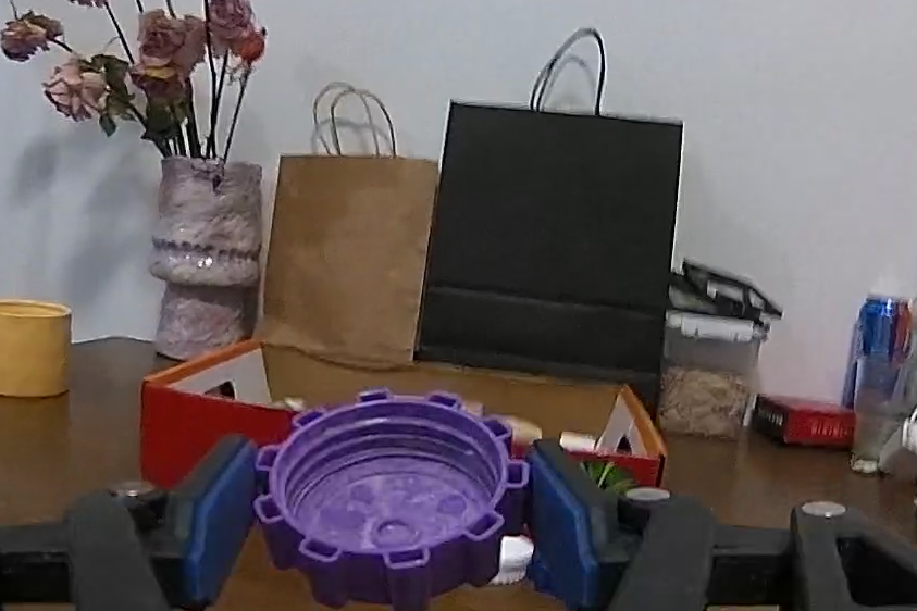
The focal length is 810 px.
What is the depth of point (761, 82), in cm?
85.9
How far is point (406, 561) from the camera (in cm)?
11.8
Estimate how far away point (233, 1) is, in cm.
82.3
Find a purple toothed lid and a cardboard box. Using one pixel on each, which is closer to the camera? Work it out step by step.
Purple toothed lid: at (386, 498), depth ~ 13.8 cm
Cardboard box: at (186, 410), depth ~ 48.8 cm
Comparison: 13.8 < 48.8
Closer to the camera: purple toothed lid
